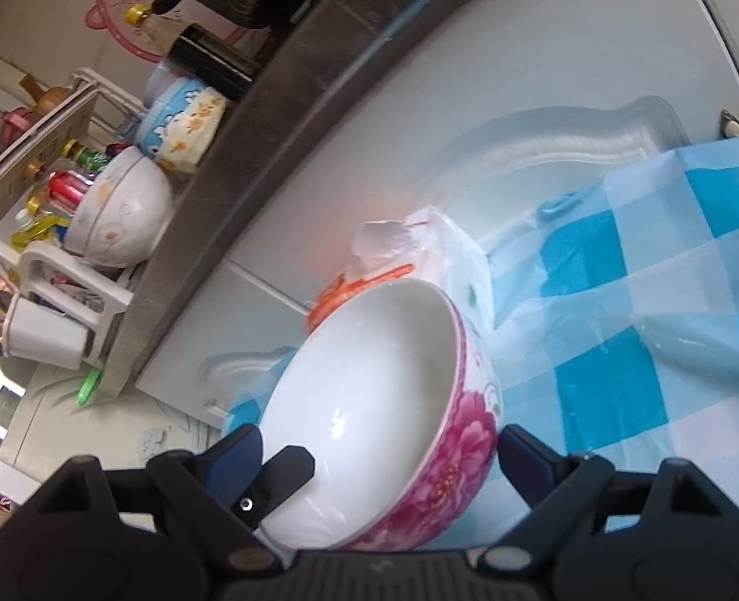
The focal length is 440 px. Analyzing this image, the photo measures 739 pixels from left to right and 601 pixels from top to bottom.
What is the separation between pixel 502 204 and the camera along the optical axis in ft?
0.93

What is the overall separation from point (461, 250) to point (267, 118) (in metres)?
0.15

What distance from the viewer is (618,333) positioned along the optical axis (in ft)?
0.64

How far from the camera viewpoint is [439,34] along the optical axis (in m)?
0.20

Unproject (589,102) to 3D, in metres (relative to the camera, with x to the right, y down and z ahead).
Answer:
(0.128, -0.119, 0.216)

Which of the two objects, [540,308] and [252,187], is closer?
[540,308]

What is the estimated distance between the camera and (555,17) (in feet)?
0.60

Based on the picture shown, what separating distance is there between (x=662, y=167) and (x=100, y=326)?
0.59 m

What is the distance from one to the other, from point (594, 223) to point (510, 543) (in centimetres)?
23.0

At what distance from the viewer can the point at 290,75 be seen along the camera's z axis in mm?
212

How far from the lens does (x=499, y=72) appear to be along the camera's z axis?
21.5cm

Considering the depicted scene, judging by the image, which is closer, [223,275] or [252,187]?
[252,187]

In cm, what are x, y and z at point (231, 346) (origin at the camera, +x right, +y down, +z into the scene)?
(-15.5, 5.1, 47.5)

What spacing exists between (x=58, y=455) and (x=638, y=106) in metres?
0.84

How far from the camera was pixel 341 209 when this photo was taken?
1.014 ft

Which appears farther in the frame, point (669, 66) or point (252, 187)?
point (252, 187)

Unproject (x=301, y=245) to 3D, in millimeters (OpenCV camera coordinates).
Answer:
(-54, -44, 342)

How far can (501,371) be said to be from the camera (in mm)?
243

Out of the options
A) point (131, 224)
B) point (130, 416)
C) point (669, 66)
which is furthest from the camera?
point (130, 416)

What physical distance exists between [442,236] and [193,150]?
31.8 cm

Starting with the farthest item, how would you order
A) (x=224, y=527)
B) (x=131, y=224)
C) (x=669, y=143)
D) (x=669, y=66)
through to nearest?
(x=131, y=224), (x=669, y=143), (x=669, y=66), (x=224, y=527)

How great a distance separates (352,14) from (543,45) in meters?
0.10

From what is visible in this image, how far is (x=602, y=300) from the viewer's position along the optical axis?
0.21m
